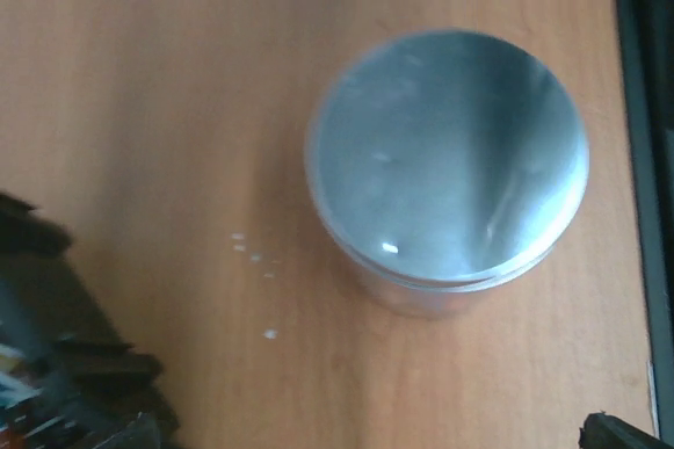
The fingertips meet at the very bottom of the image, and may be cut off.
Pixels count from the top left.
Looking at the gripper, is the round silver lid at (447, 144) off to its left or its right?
Right.

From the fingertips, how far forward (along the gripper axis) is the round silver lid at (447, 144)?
Approximately 7.3 cm.

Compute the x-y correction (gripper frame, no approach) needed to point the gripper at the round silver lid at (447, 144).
2.4 cm right, 5.1 cm up.

